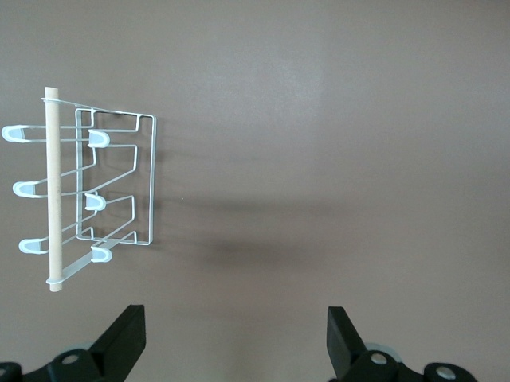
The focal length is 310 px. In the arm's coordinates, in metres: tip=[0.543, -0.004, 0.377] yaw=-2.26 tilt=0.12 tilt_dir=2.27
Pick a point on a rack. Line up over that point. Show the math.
Rack: pixel (91, 203)
Spot straight below the gripper: (256, 184)
Offset right in the image: about -0.201 m
Offset up in the image: about 0.008 m (measured in the arm's xy plane; from this camera angle, the point appears below the landing spot)
Image right, in the arm's axes = (cos(yaw), sin(yaw)) = (cos(-2.26), sin(-2.26)) = (-0.636, -0.772)
Image up, in the arm's axes = (-sin(yaw), cos(yaw)) = (0.772, -0.636)
Move = offset right * image right + offset up * image up = -0.201 * (-0.636, -0.772) + 0.008 * (0.772, -0.636) = (0.134, 0.150) m
New position = tip + move = (0.543, -0.004) + (0.134, 0.150) = (0.677, 0.146) m
Distance to move = sqrt(0.134^2 + 0.150^2) = 0.201 m
Lined up to begin with (within 0.02 m)? 0.201 >= 0.02, so no
